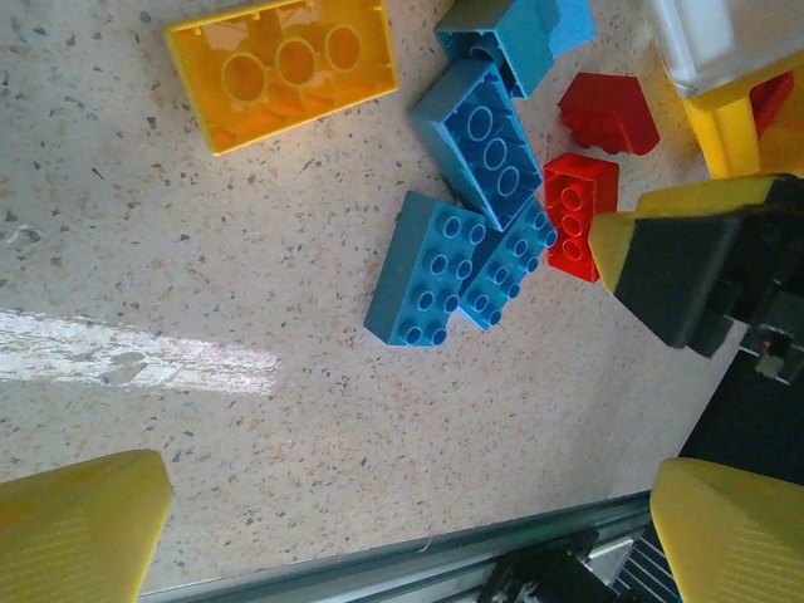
To shift a zoomed-in viewing window from the metal rail @ (415, 559) over to the yellow brick @ (283, 69), would the window move right or left?
left
Looking from the camera, on which side of the blue bricks @ (427, 270) would you fail to find the yellow brick @ (283, 69), left or right?
right
To make 'the yellow brick @ (283, 69) is ___ the camera than the blue bricks @ (427, 270)' false, which would you put in the blank, farther from or closer to?
farther from
Which of the blue bricks @ (427, 270) or the yellow brick @ (283, 69) could the wrist camera touch with a longer straight move?
the blue bricks
